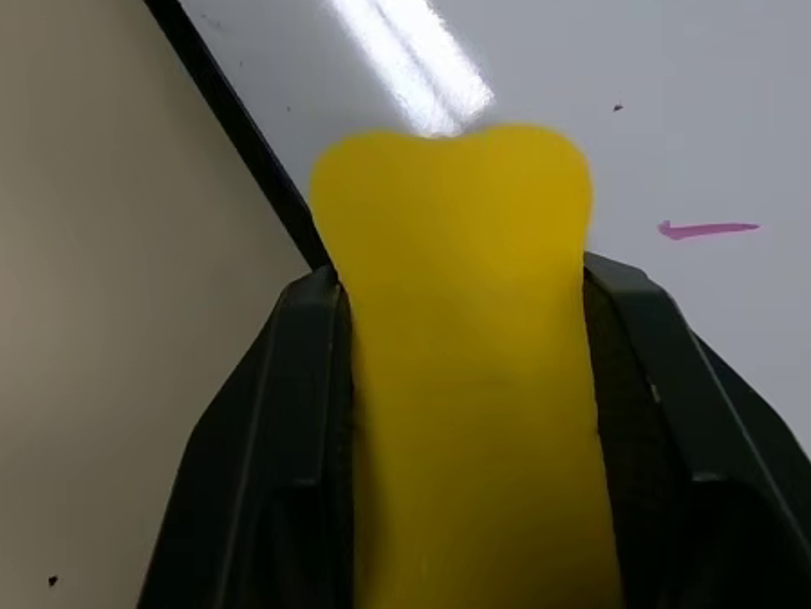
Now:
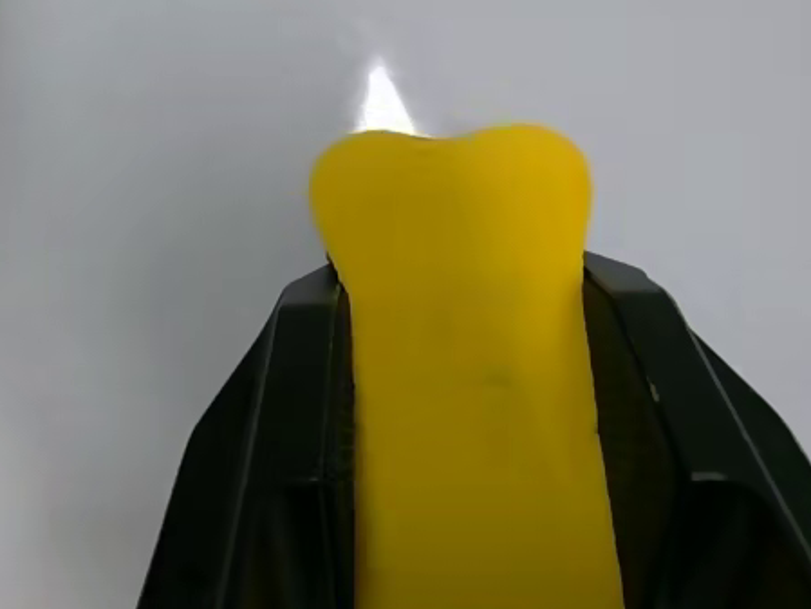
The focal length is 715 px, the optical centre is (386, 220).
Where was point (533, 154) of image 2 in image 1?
moved
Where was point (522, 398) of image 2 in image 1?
moved
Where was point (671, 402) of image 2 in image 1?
on the gripper
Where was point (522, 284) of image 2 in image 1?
moved
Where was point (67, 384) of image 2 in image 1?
out of view
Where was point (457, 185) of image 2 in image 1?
moved
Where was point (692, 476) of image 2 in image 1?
on the gripper
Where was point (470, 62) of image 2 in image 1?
out of view
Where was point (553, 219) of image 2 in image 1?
moved
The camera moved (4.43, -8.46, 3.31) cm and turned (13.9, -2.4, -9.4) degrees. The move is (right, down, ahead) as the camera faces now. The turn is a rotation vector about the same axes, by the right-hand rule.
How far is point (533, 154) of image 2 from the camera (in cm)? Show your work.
In image 1: it moved, so can't triangulate
Depth by eye ≈ 9.3 cm
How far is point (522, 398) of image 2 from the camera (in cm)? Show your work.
In image 1: it moved, so can't triangulate
Depth by eye ≈ 8.0 cm
